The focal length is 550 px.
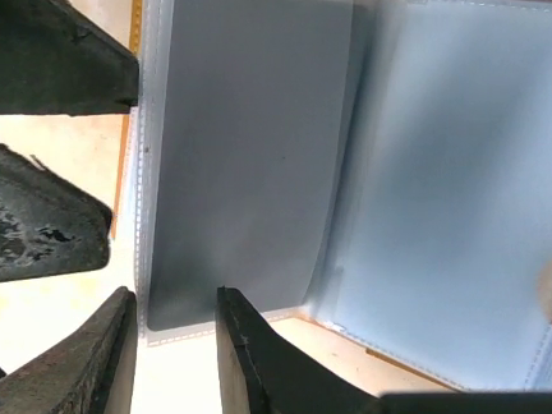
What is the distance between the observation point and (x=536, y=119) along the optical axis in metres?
0.137

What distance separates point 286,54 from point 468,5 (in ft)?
0.148

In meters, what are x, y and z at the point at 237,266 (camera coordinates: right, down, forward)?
(-0.011, 0.016, 0.151)

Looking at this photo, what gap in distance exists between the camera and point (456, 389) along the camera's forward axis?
15.9 cm

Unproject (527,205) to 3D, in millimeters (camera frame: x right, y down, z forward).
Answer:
(58, 0, 140)

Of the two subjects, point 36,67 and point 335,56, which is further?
point 335,56

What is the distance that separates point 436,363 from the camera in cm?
15.8

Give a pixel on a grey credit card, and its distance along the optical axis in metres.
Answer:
[240,155], 0.136 metres

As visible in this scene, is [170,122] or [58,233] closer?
[58,233]

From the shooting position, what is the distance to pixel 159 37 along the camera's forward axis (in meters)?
0.111

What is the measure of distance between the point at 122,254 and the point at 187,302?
76mm

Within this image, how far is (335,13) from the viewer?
0.463 ft

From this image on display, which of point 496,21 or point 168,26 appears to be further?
point 496,21

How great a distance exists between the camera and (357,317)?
16.8cm

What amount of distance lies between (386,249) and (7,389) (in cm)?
11.0

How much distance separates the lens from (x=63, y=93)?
0.121 metres

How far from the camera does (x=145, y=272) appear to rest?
133 mm

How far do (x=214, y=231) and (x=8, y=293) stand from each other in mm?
158
